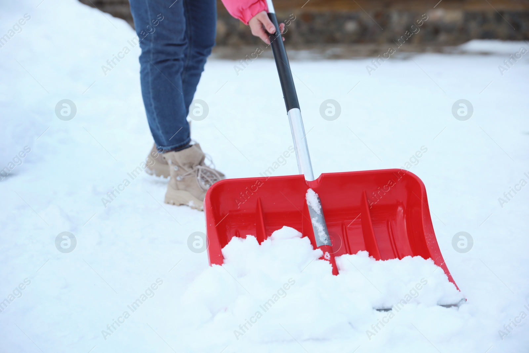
width of the black shovel handle grip at 283,66 in scene (meters)	0.03
measured depth of the boot sole at 182,199 (meters)	1.41
